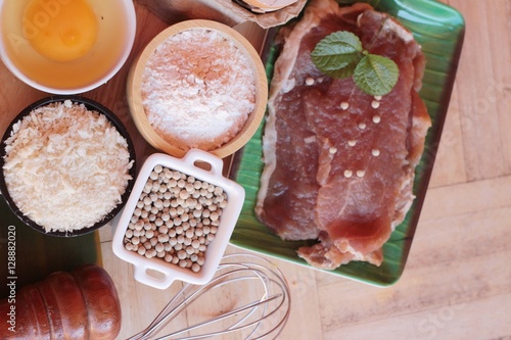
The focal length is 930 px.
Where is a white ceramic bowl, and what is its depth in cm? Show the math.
Pixel: (213, 247)
Edge pixels: (148, 285), (214, 155)
Apparent size = √((214 − 148)² + (285 − 155)²) = 146 px
Actual size ≈ 9.2 cm
Distance = focal length × actual size ÷ apparent size = 930 × 9.2 ÷ 146 = 58.6 cm
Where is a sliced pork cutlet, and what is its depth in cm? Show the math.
Pixel: (366, 151)
Edge pixels: (341, 263), (392, 20)
Apparent size = √((392 − 341)² + (263 − 20)²) = 248 px
Actual size ≈ 17.0 cm
Distance = focal length × actual size ÷ apparent size = 930 × 17.0 ÷ 248 = 63.8 cm
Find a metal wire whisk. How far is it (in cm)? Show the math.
Pixel: (240, 316)
Edge pixels: (130, 338), (287, 287)
Apparent size = √((287 − 130)² + (338 − 287)²) = 165 px
Actual size ≈ 11.9 cm
Distance = focal length × actual size ÷ apparent size = 930 × 11.9 ÷ 165 = 67.1 cm
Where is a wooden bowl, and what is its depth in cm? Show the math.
Pixel: (138, 85)
Edge pixels: (128, 97), (267, 81)
Apparent size = √((267 − 128)² + (97 − 81)²) = 140 px
Actual size ≈ 8.8 cm
Distance = focal length × actual size ÷ apparent size = 930 × 8.8 ÷ 140 = 58.5 cm
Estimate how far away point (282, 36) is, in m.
0.635
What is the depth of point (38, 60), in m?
0.579
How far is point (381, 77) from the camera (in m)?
0.619
